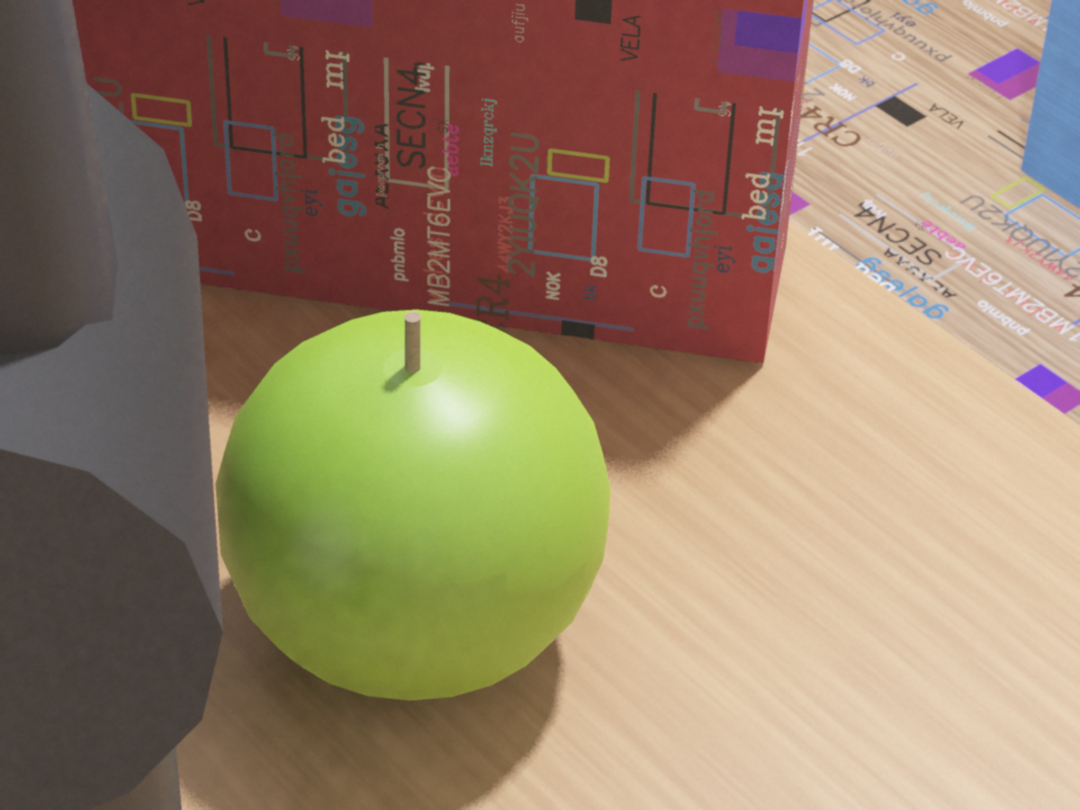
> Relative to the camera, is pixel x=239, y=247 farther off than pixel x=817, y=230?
no
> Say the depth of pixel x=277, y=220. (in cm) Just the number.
50.7
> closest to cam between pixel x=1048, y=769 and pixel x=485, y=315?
pixel x=1048, y=769
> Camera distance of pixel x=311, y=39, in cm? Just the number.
47.8
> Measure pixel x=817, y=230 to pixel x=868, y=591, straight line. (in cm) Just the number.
158.8
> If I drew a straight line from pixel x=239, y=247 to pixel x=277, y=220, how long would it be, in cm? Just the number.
1.1
